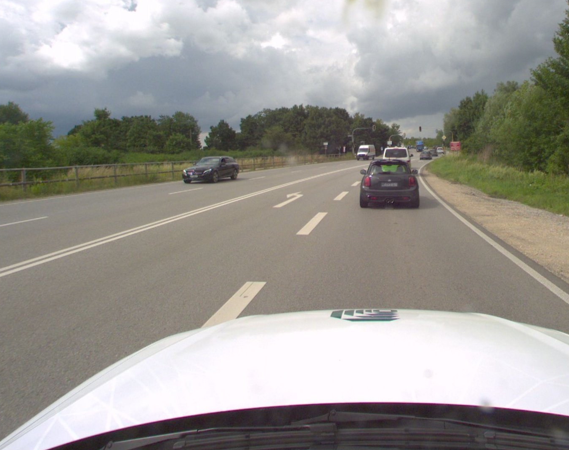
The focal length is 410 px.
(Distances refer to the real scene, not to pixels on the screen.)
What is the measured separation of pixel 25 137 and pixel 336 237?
22.3 metres

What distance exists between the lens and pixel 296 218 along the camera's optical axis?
33.7 feet

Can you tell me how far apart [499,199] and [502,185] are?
337cm

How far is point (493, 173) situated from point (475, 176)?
3.45 ft

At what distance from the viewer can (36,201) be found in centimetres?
1648

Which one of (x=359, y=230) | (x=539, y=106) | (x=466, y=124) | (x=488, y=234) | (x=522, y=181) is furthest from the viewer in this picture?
(x=466, y=124)

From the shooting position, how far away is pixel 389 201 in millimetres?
10990

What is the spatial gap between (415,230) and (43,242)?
22.9 feet

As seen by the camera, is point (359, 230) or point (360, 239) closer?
point (360, 239)

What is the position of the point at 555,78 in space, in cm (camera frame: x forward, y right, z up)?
(1453, 1119, 583)

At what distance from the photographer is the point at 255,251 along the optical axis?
6.93 meters

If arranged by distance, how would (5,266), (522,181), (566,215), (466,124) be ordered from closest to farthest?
1. (5,266)
2. (566,215)
3. (522,181)
4. (466,124)

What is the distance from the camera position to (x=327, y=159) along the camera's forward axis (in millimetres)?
65186

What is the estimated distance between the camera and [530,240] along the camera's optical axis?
23.1 feet

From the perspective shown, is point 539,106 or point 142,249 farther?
point 539,106

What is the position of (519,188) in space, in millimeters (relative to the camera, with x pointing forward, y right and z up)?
(15082, 9457, 1333)

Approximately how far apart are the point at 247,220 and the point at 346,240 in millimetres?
3335

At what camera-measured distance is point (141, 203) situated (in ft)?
48.1

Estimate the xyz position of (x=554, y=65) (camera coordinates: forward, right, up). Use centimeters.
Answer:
(1535, 1183, 673)

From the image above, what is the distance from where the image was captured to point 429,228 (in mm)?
8255

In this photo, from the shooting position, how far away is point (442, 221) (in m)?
8.90

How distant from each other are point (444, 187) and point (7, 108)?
70603 millimetres

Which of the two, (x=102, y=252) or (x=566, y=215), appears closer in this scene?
(x=102, y=252)
